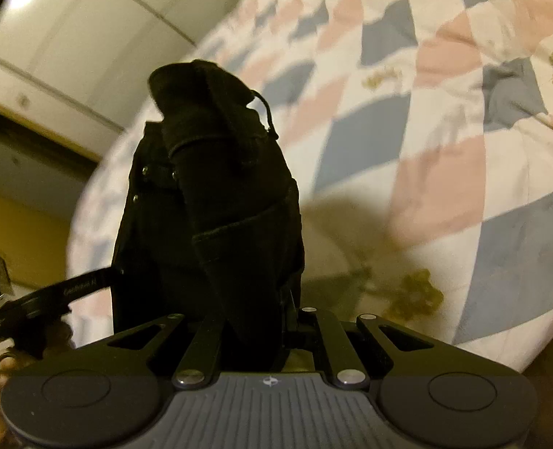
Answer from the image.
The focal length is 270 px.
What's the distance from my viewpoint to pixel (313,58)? about 20.1 in
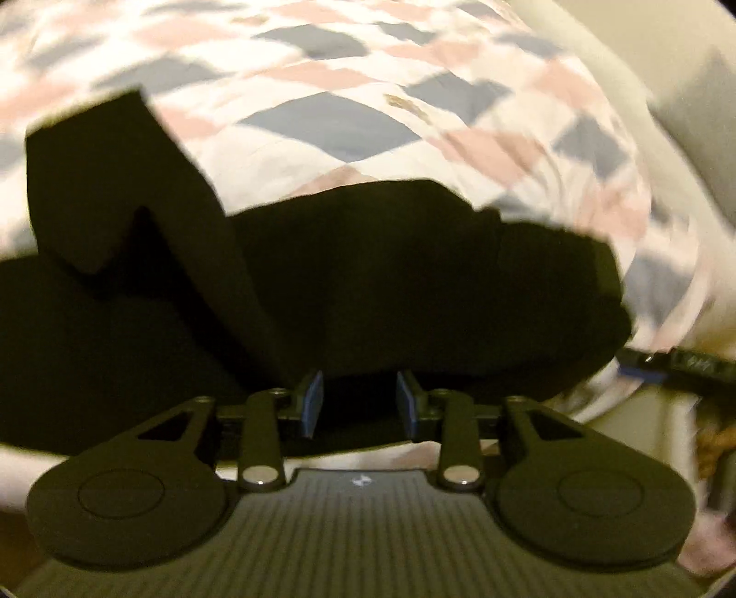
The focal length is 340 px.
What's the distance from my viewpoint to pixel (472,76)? about 20.0 in
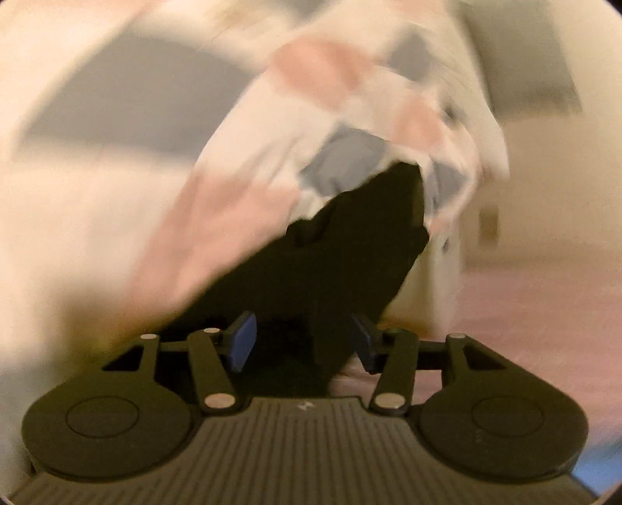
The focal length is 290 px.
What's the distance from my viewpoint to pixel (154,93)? about 5.8 in
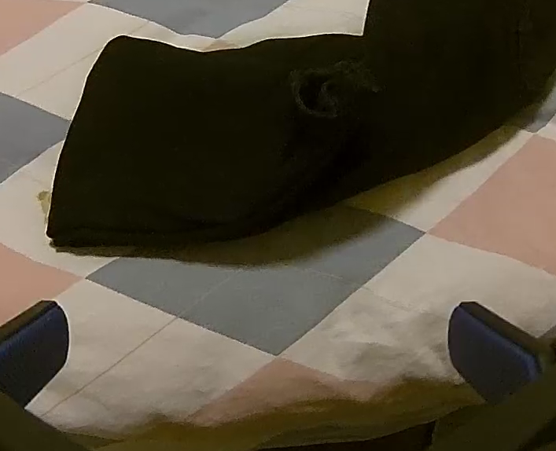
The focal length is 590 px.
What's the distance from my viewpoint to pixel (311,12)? about 19.7 in
